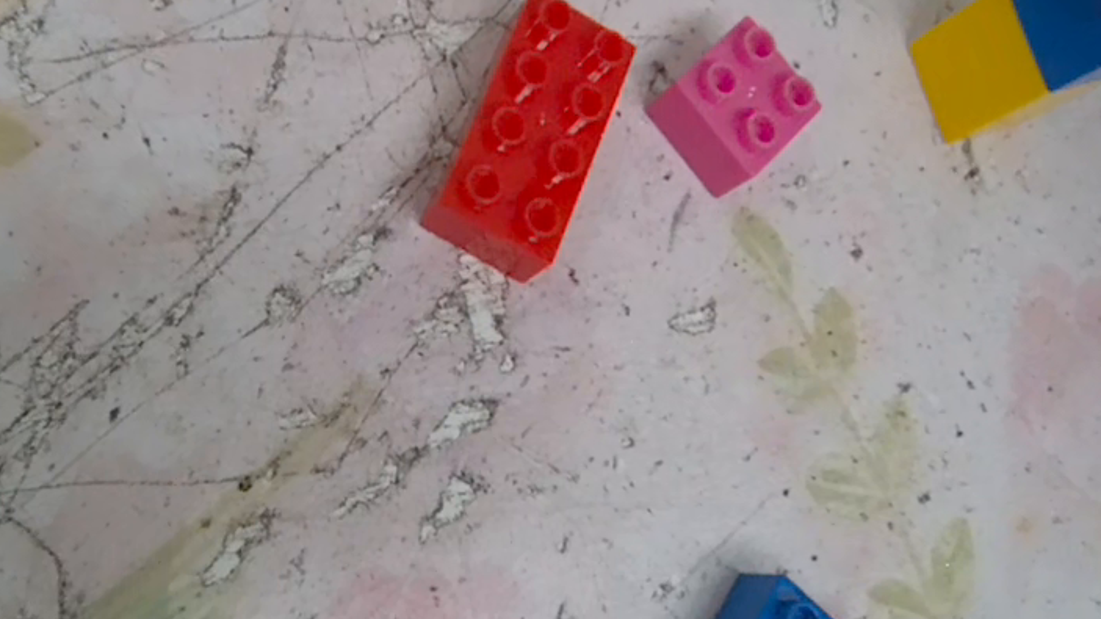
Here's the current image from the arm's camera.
(1) If this photo were rotated 90 degrees counterclockwise, would the pink square brick located at (x=736, y=107) end up nearer the bottom or top?
a. bottom
b. top
Solution: b.
(2) If this photo were flipped top-to-bottom, on which side would the pink square brick located at (x=736, y=107) appear, right or left?
a. right
b. left
Solution: a.
